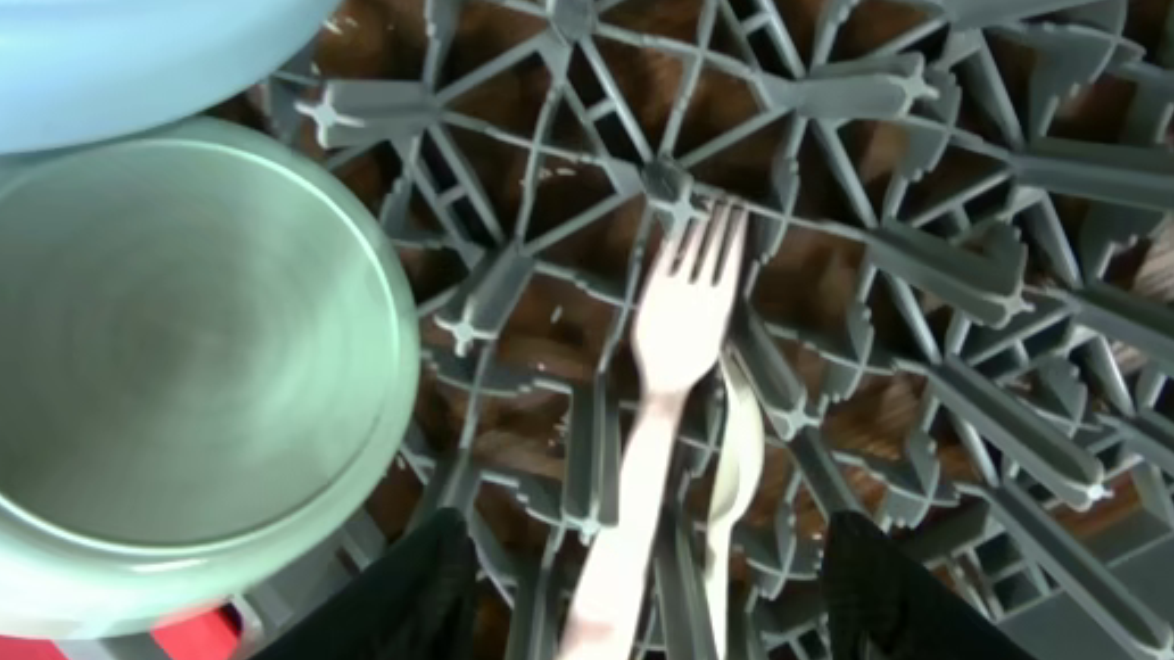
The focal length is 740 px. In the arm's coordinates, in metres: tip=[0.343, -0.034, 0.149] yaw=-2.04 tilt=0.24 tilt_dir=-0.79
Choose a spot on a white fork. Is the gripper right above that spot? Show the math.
White fork: at (683, 317)
Where the gripper would land: (617, 292)
Gap right in the image ≈ 0.019 m
Gap up in the image ≈ -0.004 m
Image right, in the arm's axes = (cos(yaw), sin(yaw)) = (cos(-2.04), sin(-2.04)) = (-0.452, -0.892)
Image up, in the arm's axes = (-sin(yaw), cos(yaw)) = (0.892, -0.452)
Move = gap right × image right + gap up × image up = 0.019 × (-0.452, -0.892) + (-0.004) × (0.892, -0.452) = (-0.012, -0.015) m
New position = tip + move = (0.343, -0.034) + (-0.012, -0.015) = (0.331, -0.049) m
Distance to move = √((-0.012)² + (-0.015)²) = 0.019 m
Lined up (within 0.02 m)? 0.019 < 0.02, so yes
